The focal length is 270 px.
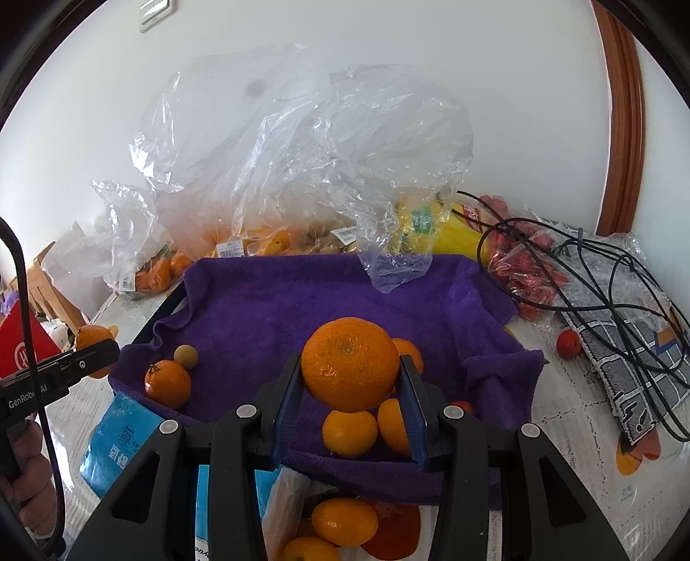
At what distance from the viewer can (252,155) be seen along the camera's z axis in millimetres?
216

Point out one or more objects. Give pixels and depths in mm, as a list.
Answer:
- mandarin [168, 384]: 166 mm

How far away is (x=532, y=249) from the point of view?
23.3 cm

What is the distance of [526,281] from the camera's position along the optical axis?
22.1cm

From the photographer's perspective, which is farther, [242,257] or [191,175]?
[242,257]

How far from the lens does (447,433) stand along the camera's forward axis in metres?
0.069

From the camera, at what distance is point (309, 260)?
28.5 cm

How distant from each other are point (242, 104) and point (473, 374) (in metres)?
0.310

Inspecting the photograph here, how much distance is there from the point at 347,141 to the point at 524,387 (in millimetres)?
225

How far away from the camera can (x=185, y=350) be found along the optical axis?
210 mm

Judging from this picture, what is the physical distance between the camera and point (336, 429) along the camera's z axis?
14.2cm

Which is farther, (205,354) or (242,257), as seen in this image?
(242,257)

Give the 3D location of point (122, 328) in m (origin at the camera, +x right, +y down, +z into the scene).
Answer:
(-0.328, 0.051, 0.277)

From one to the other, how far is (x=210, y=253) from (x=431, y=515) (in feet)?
1.250

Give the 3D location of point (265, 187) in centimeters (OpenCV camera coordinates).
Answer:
(-8.9, -11.0, 25.3)

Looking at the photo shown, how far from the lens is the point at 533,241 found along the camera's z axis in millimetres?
244

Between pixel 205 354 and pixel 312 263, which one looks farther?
pixel 312 263

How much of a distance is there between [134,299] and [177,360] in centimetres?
23.6
